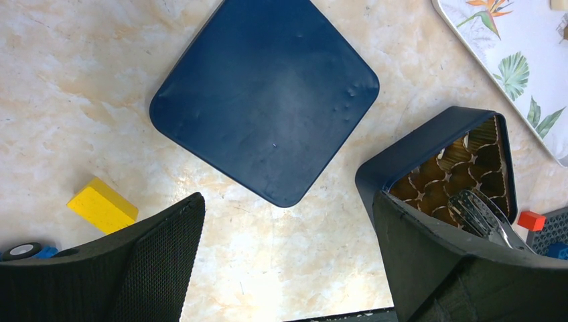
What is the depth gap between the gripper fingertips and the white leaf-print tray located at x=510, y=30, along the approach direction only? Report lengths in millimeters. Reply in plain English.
In the gripper's forward direction, the gap from the tips to the white leaf-print tray located at x=510, y=30 measures 292 mm.

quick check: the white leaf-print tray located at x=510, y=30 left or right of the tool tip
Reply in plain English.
With the gripper as reference, the white leaf-print tray located at x=510, y=30 sits to the right.

